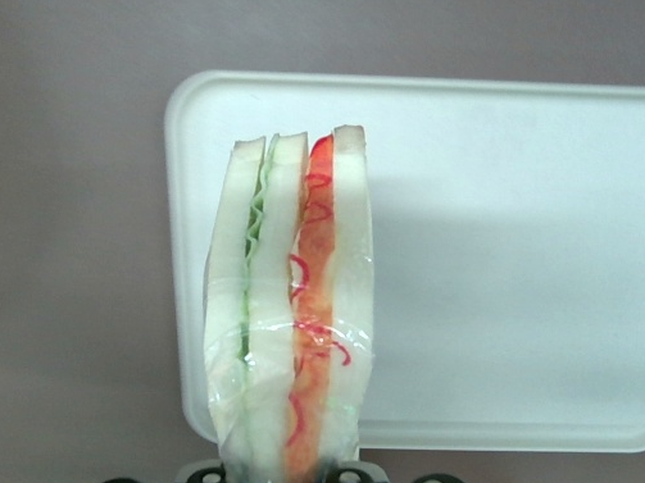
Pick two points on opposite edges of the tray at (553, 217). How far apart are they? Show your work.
Real size ≈ 27.0 cm
Edge pixels: (438, 448), (451, 81)
Size in pixels = sqrt((451 - 438)^2 + (448 - 81)^2) = 367 px
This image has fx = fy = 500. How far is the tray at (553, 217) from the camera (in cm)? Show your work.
Depth = focal length * real size / size in pixels = 500 * 27.0 / 367 = 36.8 cm
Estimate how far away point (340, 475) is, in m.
0.119
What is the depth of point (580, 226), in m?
0.337
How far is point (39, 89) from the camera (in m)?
0.309
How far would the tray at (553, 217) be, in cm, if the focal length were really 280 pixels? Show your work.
Depth = focal length * real size / size in pixels = 280 * 27.0 / 367 = 20.6 cm
